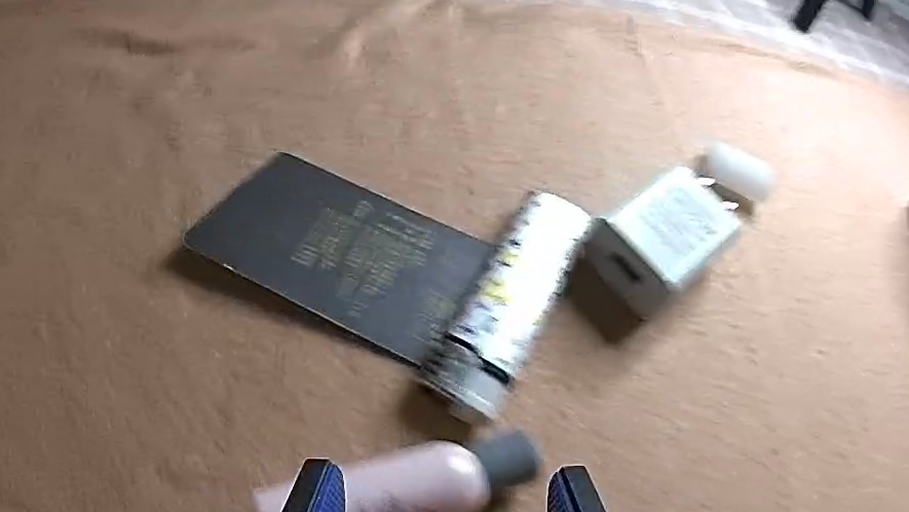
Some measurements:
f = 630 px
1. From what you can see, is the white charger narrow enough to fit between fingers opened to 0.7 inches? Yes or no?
No.
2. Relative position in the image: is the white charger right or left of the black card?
Right.
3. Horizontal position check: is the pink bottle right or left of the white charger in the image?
Left.
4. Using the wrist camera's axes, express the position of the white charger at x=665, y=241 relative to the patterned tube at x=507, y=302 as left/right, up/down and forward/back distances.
Right 2.0 inches / up 0.8 inches / forward 0.3 inches.
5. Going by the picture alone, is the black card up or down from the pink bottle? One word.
Up.
